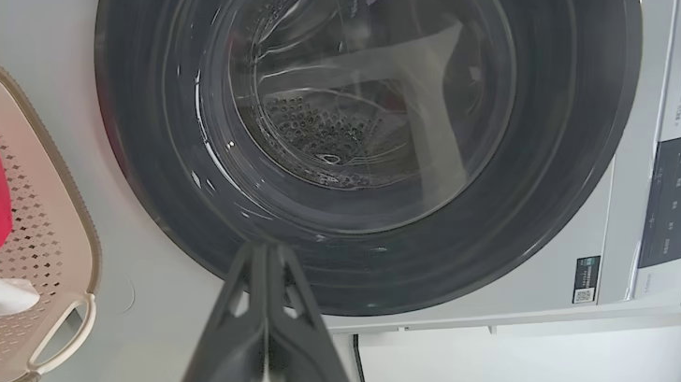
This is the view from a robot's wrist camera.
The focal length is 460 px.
Operator: At what distance from the camera does the spot at (367, 271) appear? Answer in a sentence.
Robot: Relative to the camera, the spot at (367, 271) sits at a depth of 0.468 metres.
Operator: For the log: distance between the spot at (70, 301) and the spot at (148, 253)? Answer in a sentence.
Robot: The actual distance between the spot at (70, 301) and the spot at (148, 253) is close to 0.106 metres.
Operator: Is the camera closer to the spot at (70, 301) than to the spot at (123, 246)?
Robot: yes
Operator: How far does the camera sit from the spot at (148, 253)? Answer in a sentence.
Robot: The range from the camera to the spot at (148, 253) is 0.505 metres.
Operator: Please report the distance between the lens and the spot at (311, 239). Answer in a sentence.
Robot: The camera sees the spot at (311, 239) at a depth of 0.459 metres.
Operator: camera to the spot at (483, 258) distance pls
Answer in a sentence.
Robot: Seen from the camera, the spot at (483, 258) lies at a depth of 0.446 metres.
